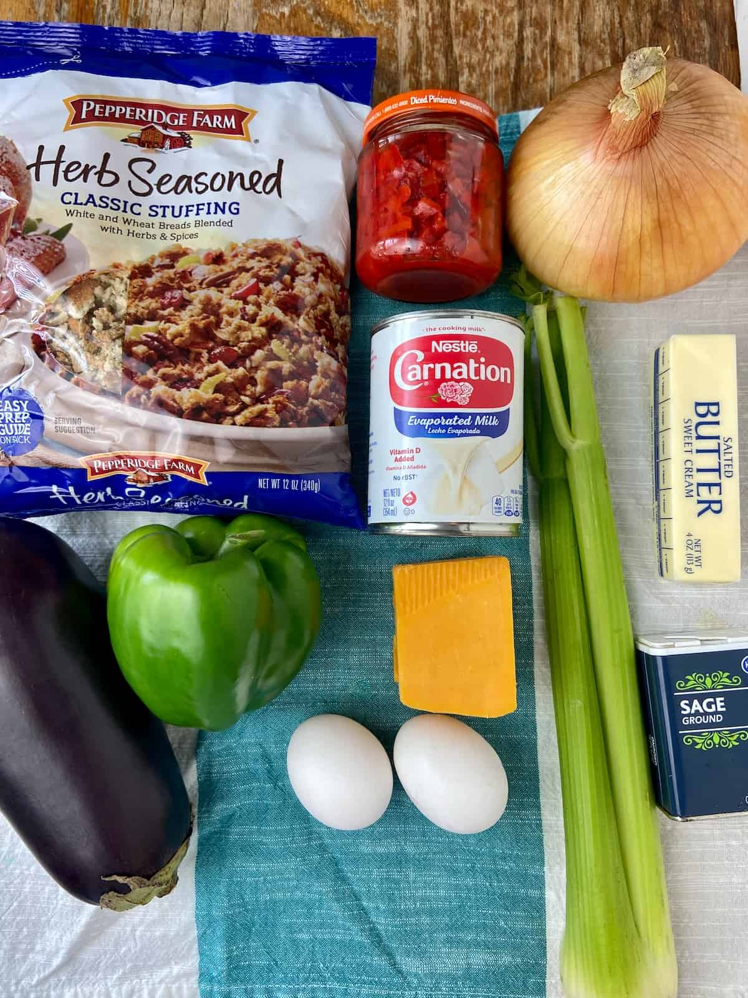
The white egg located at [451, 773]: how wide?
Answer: About 45 mm.
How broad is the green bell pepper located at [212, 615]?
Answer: About 96 mm.
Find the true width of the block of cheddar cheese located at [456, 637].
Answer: About 57 mm.
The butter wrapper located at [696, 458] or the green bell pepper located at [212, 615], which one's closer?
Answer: The green bell pepper.
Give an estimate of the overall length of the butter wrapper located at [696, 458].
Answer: About 121 mm.
